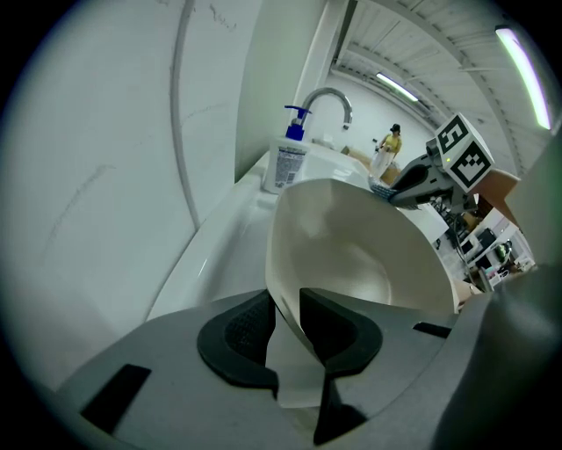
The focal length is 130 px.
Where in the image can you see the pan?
(361, 254)

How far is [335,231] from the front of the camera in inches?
9.41

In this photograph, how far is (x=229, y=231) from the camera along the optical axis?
6.00 inches

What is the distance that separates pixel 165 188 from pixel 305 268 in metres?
0.180

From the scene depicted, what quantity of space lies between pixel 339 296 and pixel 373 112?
4347 millimetres

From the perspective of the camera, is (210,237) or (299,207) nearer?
(210,237)

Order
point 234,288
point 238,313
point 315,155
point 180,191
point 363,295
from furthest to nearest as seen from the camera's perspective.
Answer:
point 315,155
point 363,295
point 234,288
point 180,191
point 238,313

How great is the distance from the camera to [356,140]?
2952mm

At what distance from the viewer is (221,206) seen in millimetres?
164

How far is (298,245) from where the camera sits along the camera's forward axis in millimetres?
192

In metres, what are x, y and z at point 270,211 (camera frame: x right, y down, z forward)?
(-0.025, -0.025, 0.247)

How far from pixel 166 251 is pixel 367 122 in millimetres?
4320

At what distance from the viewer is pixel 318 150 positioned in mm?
734

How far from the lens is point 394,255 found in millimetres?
204

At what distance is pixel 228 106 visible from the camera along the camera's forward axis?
0.354ft

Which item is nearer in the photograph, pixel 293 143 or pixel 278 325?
pixel 278 325

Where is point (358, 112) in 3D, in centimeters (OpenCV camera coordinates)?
(190.2, -282.9, 250.6)

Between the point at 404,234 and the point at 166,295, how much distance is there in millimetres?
348
